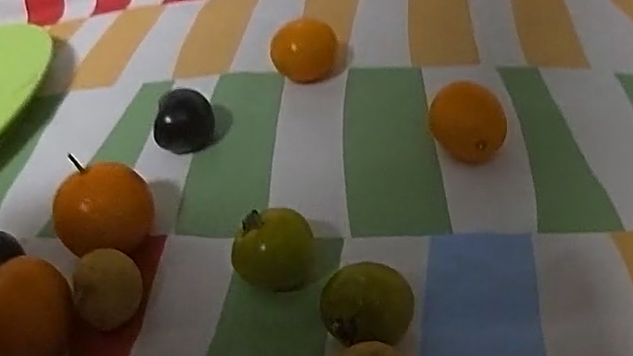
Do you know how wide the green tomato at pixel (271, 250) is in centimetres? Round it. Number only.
3
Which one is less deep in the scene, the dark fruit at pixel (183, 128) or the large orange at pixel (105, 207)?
large orange
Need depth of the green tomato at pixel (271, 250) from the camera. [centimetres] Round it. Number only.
17
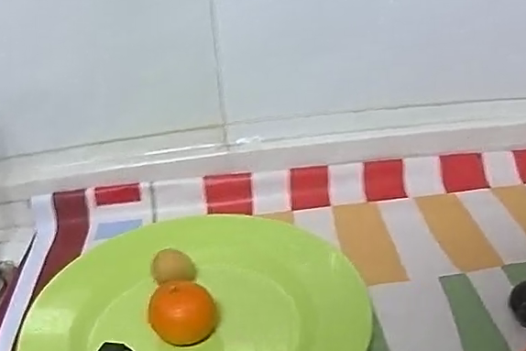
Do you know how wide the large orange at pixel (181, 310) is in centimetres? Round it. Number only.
4
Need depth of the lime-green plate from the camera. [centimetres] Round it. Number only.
33
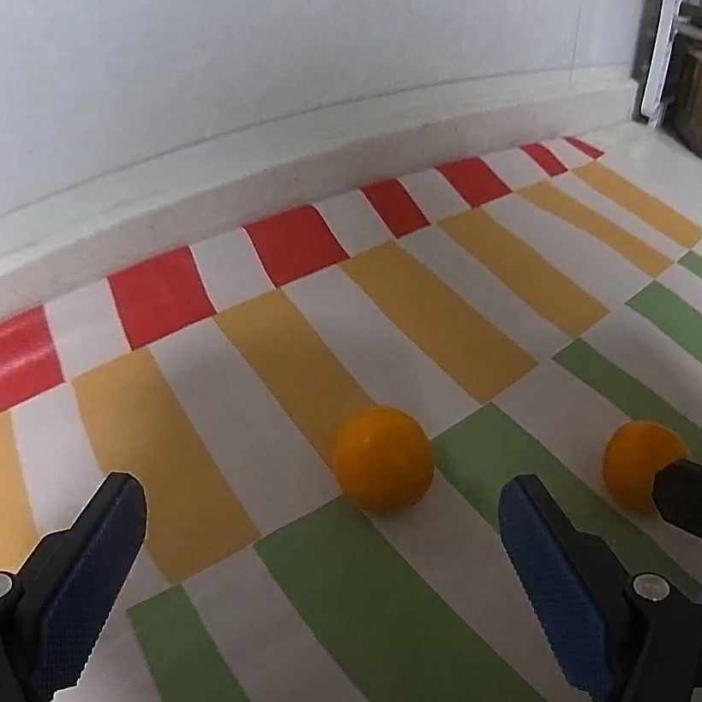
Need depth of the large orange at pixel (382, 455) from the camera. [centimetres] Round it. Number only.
16
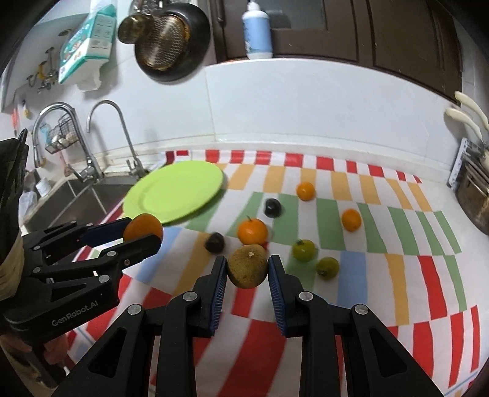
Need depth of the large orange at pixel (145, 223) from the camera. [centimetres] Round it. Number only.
15
